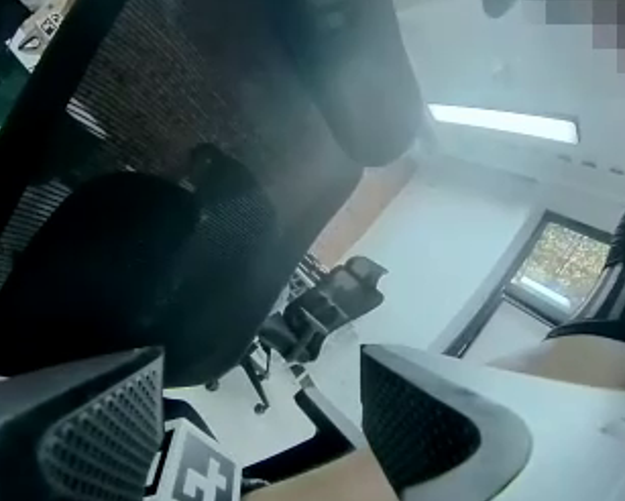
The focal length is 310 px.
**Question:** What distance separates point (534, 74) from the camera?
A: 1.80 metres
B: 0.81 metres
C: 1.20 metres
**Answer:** A

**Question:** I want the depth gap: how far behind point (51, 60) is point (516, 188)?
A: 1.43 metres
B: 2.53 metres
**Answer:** B

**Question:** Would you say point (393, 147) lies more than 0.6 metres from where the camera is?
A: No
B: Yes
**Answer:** A

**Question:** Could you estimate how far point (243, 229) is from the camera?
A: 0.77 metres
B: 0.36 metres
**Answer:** B

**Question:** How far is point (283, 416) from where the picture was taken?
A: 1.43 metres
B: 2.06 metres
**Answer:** B

